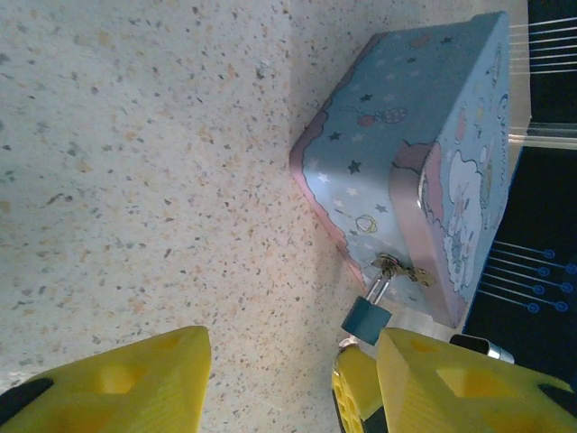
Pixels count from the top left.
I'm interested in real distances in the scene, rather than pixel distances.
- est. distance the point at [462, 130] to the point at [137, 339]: 177 millimetres
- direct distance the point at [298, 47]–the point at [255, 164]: 66 millimetres
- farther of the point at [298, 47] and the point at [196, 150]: The point at [298, 47]
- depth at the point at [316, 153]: 183 millimetres
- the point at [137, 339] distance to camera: 146 millimetres
